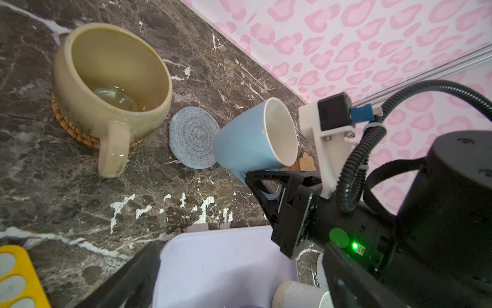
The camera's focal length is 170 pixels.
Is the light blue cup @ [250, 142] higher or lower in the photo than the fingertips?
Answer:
Higher
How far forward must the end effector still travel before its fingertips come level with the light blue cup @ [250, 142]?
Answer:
12.3 cm
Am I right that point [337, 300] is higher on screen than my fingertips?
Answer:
No
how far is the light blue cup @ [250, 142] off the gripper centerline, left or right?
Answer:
Right by 1.5 cm
